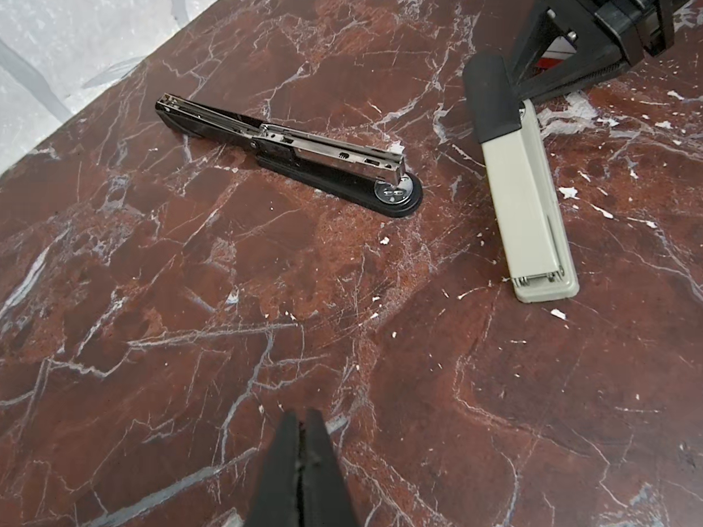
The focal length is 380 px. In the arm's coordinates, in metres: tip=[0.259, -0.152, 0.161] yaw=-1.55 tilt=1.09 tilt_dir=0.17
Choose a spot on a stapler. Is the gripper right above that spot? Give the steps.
Stapler: at (524, 205)
Where the gripper would land: (375, 468)
Error right in the image ≈ 0.111 m
Error up in the image ≈ 0.123 m
Image right, in the arm's axes = (cos(yaw), sin(yaw)) = (cos(-1.55), sin(-1.55)) = (0.021, -1.000)
Image up, in the arm's axes = (-sin(yaw), cos(yaw)) = (1.000, 0.021)
Move = error right · image right + error up · image up = 0.111 · (0.021, -1.000) + 0.123 · (1.000, 0.021) = (0.125, -0.108) m
New position = tip + move = (0.259, -0.152) + (0.125, -0.108) = (0.384, -0.260) m
Length of the move = √(0.125² + (-0.108)²) = 0.165 m
Lined up (within 0.02 m)? 0.165 ≥ 0.02, so no
